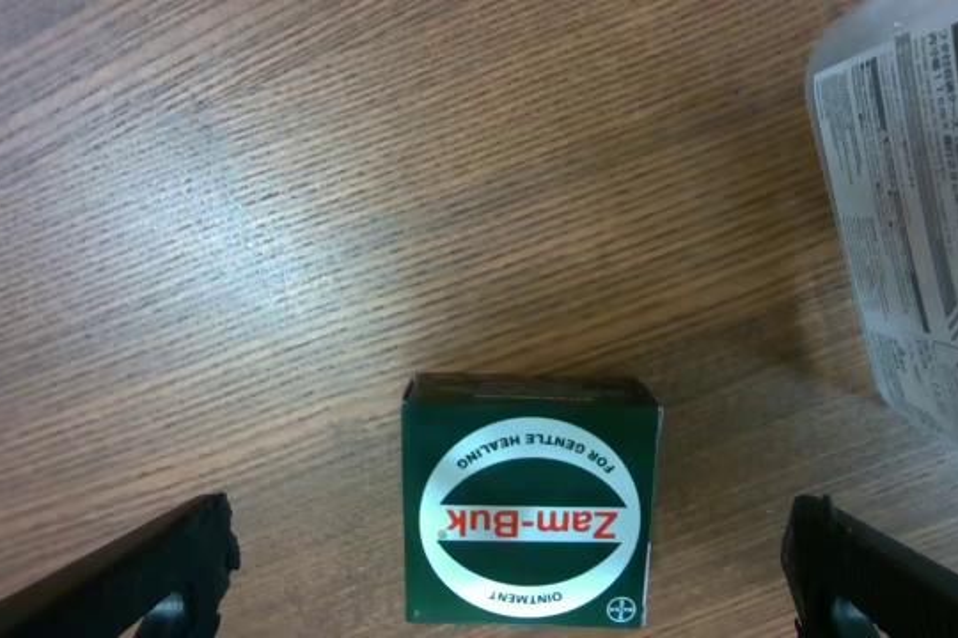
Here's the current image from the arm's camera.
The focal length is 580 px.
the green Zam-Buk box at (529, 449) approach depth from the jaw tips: 4.3 cm.
